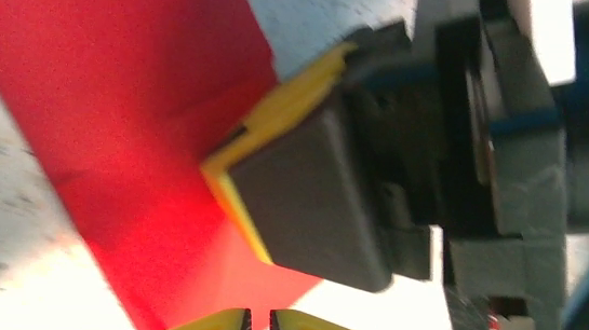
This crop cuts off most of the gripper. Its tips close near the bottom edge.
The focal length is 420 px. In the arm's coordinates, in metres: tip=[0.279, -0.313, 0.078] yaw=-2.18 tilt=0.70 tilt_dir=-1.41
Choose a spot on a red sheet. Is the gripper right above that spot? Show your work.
Red sheet: pixel (111, 30)
Spot straight below the gripper: (166, 268)
Gap right in the image: about -0.019 m
Gap up in the image: about 0.082 m
Image right, in the arm's axes = (cos(yaw), sin(yaw)) = (cos(-2.18), sin(-2.18)) = (-0.572, -0.820)
Image up, in the arm's axes = (-sin(yaw), cos(yaw)) = (0.820, -0.572)
Move = gap right * image right + gap up * image up = -0.019 * (-0.572, -0.820) + 0.082 * (0.820, -0.572) = (0.078, -0.031) m
Goal = tip + move = (0.279, -0.313) + (0.078, -0.031) = (0.357, -0.344) m
Length of the move = sqrt(0.078^2 + (-0.031)^2) = 0.084 m
Lined up (within 0.02 m)? 0.084 >= 0.02, so no
